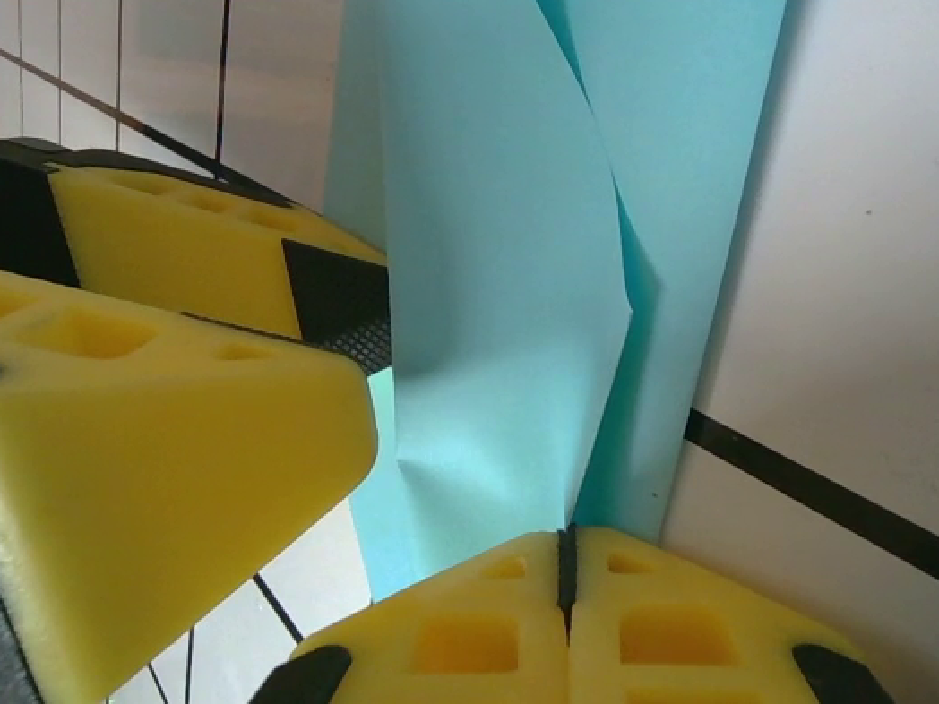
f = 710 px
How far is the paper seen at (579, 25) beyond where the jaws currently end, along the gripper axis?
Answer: about 2.9 cm
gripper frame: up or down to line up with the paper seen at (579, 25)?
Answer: up
